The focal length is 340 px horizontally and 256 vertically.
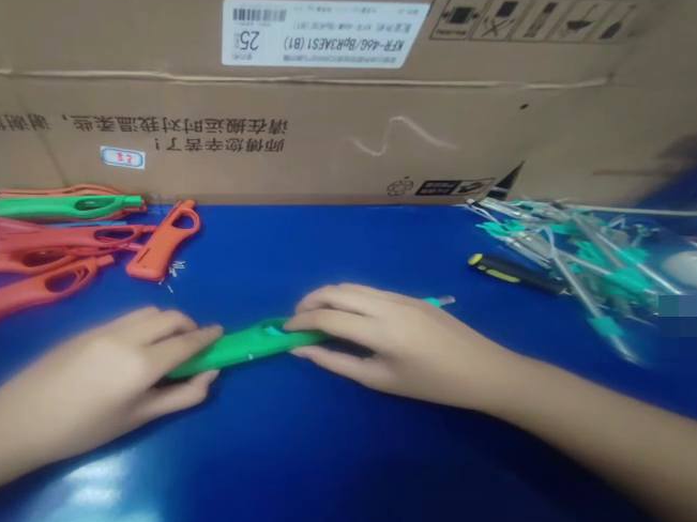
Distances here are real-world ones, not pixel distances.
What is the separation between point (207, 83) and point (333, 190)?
202 mm

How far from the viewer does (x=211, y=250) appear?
33.0cm

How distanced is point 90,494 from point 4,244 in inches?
10.05

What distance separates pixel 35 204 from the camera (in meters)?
0.27

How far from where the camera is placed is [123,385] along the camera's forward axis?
14.8 centimetres

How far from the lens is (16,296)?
0.21m

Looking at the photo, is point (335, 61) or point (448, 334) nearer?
point (448, 334)

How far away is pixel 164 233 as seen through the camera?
0.31 m

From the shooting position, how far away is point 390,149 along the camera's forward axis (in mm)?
396

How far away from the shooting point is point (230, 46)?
0.815 ft

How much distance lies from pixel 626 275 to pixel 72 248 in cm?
52.7

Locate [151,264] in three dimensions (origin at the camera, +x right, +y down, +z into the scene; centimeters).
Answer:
(-17.4, 0.4, 27.4)

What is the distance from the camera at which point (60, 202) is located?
0.28 meters

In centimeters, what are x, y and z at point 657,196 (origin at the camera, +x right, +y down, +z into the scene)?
(38.5, -11.2, 63.6)

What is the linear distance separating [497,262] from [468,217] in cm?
11.6

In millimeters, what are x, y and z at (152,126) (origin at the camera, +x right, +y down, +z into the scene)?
(-176, -167, 282)

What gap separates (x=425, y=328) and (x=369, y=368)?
2.03 inches

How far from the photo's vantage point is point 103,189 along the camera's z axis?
31.4cm

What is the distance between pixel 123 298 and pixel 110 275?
0.03m
